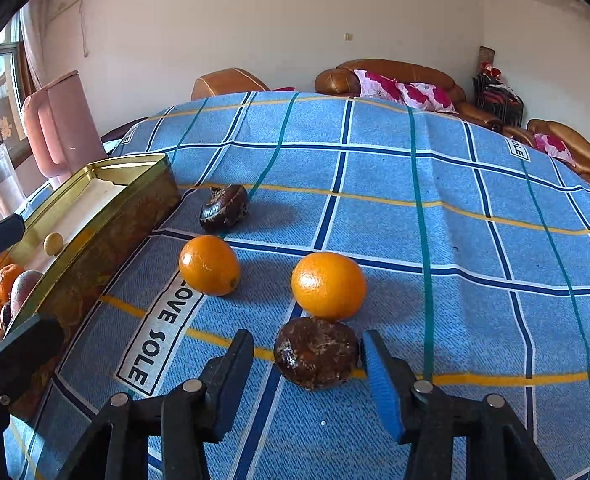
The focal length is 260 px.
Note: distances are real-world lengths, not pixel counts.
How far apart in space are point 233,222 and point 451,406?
184 mm

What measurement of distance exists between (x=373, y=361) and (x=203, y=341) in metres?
0.09

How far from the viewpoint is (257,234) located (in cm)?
20.1

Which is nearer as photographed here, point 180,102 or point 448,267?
point 448,267

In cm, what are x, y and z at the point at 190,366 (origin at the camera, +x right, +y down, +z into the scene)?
(-5.9, 6.8, 12.2)

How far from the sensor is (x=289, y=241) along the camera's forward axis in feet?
0.63

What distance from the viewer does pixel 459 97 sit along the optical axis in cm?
241.7

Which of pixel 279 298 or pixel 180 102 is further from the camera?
pixel 180 102

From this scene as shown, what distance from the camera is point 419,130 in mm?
261

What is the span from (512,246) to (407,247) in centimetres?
11.0

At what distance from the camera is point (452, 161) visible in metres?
0.24

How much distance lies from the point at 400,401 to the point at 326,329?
5.4cm

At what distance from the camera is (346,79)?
204.2cm

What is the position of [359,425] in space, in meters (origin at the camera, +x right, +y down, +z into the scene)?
(0.029, 0.085, 0.094)

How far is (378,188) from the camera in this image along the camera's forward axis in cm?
23.7

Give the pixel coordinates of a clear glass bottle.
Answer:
[0, 173]

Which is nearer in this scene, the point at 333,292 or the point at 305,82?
the point at 333,292

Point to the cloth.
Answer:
(471, 274)

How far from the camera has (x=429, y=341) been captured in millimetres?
121
